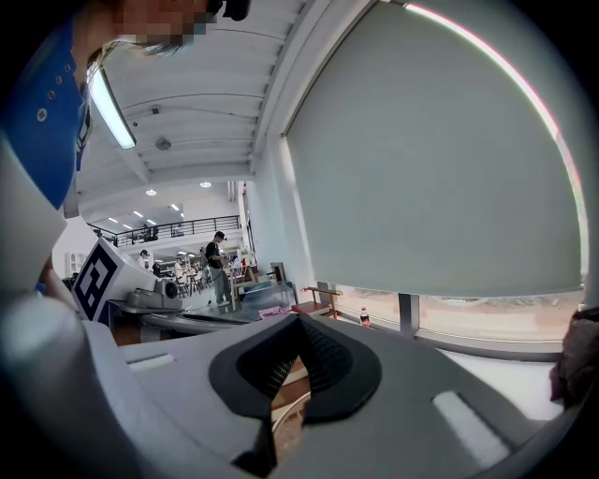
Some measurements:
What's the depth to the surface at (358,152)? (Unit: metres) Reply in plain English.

The range from the camera to the surface at (358,152) is 0.737 m.

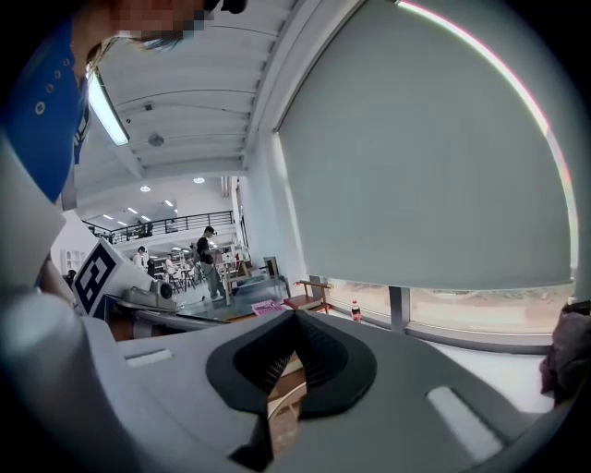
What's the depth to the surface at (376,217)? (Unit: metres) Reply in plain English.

The range from the camera to the surface at (376,217) is 0.687 m.

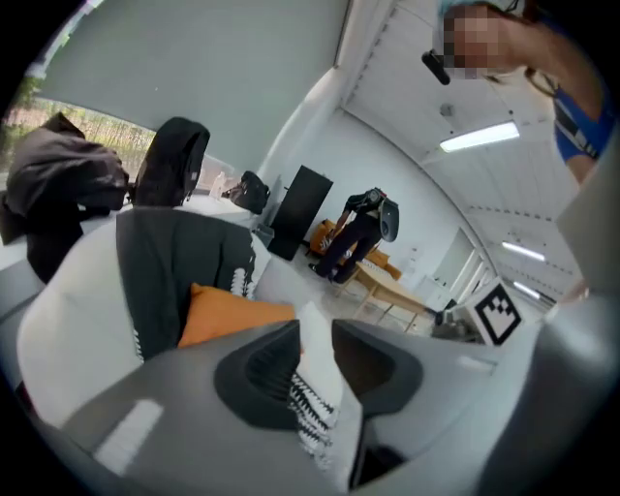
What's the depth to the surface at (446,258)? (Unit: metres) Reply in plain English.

The range from the camera to the surface at (446,258) is 3.240 m.

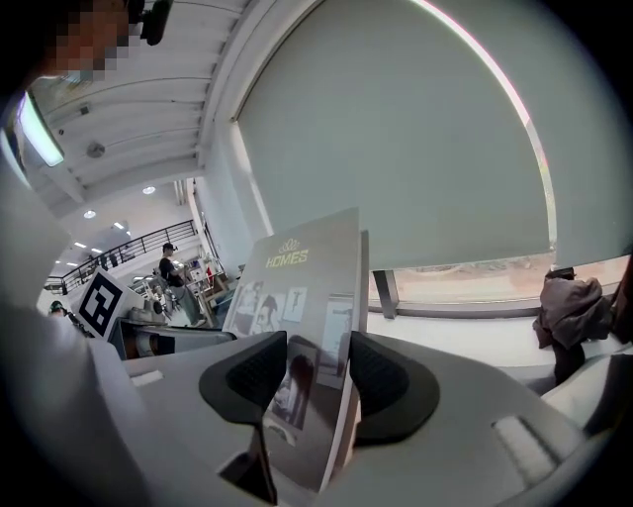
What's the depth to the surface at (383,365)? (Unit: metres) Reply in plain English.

The range from the camera to the surface at (383,365) is 0.066 m.

